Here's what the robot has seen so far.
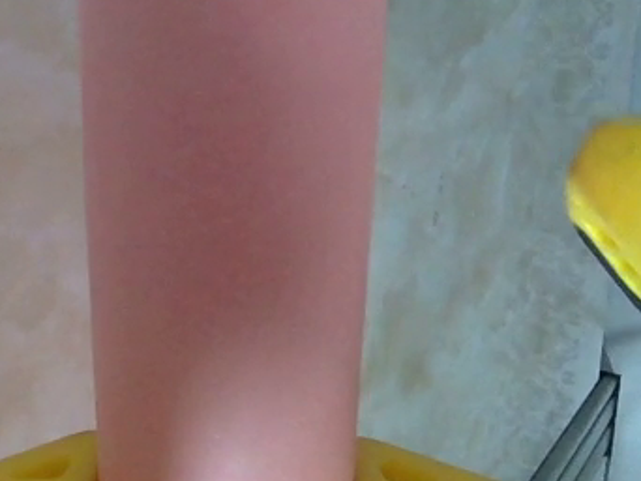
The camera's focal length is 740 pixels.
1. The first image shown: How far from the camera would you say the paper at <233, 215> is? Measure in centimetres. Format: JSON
{"answer_cm": 5.6}
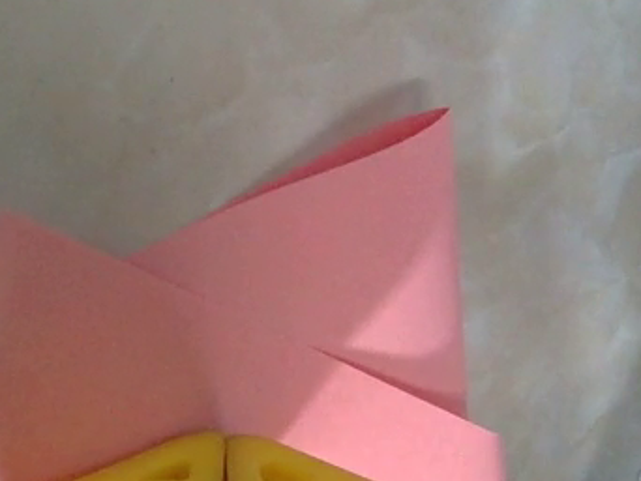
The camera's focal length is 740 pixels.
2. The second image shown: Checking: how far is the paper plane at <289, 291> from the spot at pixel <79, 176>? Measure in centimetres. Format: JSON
{"answer_cm": 3.4}
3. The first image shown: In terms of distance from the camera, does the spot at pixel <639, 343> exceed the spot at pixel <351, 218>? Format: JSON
{"answer": true}
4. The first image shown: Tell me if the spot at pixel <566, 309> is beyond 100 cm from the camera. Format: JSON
{"answer": false}
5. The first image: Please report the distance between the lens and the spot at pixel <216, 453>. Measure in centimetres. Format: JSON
{"answer_cm": 6.1}
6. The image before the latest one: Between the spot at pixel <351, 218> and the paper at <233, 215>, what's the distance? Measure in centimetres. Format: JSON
{"answer_cm": 1.1}
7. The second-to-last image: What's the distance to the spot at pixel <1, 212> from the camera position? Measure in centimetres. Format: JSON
{"answer_cm": 13.5}
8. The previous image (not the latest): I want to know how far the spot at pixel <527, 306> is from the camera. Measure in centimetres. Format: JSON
{"answer_cm": 43.3}
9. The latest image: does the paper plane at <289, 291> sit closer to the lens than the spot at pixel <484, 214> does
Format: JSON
{"answer": true}
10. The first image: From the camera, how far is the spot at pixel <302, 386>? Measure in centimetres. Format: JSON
{"answer_cm": 6.3}
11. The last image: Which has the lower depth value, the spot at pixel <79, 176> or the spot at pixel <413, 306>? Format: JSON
{"answer": "spot at pixel <79, 176>"}
